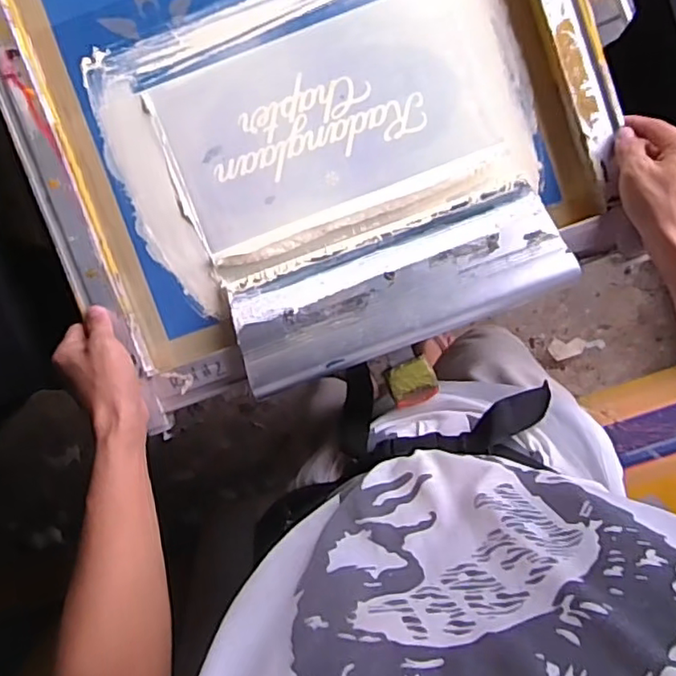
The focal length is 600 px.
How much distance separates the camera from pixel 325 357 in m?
0.538

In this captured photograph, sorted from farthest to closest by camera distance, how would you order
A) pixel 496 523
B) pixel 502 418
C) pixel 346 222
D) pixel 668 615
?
pixel 346 222 → pixel 502 418 → pixel 496 523 → pixel 668 615

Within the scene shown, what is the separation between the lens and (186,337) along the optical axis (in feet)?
1.977

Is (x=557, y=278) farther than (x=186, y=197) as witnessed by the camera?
No

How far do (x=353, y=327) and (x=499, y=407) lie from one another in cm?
14.4

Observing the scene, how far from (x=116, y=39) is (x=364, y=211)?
0.940 ft

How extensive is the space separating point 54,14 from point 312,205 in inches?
11.69

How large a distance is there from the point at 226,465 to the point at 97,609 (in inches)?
43.23

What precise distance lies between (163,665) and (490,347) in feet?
1.860

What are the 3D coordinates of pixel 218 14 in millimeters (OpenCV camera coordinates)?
(-113, -307, 572)

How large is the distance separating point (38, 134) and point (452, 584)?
51.4 centimetres

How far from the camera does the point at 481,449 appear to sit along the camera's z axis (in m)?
0.506

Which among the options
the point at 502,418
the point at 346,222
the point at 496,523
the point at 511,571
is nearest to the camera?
the point at 511,571

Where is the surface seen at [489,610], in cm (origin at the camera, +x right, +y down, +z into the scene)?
(8.2, 14.7, 32.5)

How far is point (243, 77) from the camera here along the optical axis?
0.576 meters

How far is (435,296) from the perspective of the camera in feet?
1.760

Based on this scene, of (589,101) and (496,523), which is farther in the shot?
(589,101)

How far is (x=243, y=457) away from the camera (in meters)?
1.547

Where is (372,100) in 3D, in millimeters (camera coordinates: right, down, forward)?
(34, -228, 580)

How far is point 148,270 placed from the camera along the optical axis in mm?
597

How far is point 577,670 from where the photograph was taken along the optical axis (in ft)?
0.889

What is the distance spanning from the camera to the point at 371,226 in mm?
590

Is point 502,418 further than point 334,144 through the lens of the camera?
No
